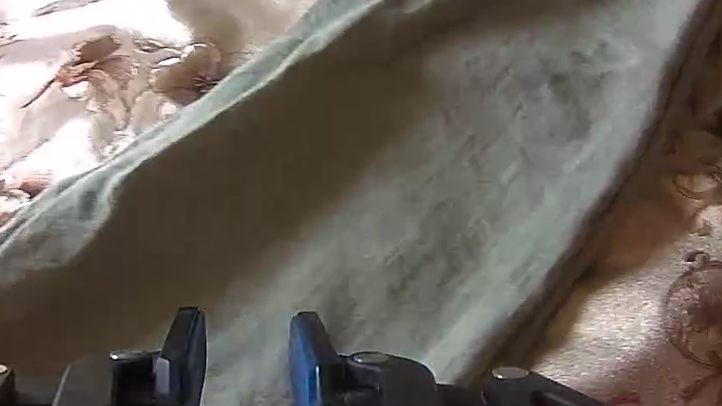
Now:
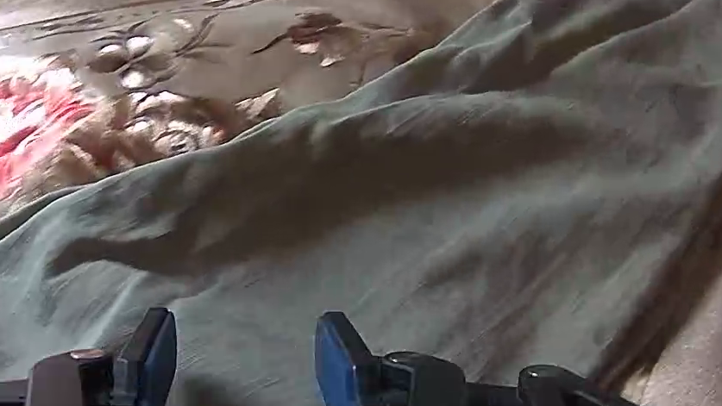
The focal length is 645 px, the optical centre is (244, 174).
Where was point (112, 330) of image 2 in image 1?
out of view
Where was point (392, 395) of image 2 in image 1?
on the gripper
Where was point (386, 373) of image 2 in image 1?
on the gripper
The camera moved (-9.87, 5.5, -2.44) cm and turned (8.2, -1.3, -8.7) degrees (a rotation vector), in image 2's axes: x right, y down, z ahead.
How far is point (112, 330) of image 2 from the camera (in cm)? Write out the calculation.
In image 1: out of view, so can't triangulate
Estimated depth ≈ 19.7 cm
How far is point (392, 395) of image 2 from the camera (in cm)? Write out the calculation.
In image 1: it moves with the camera, so can't triangulate
Estimated depth ≈ 10.2 cm
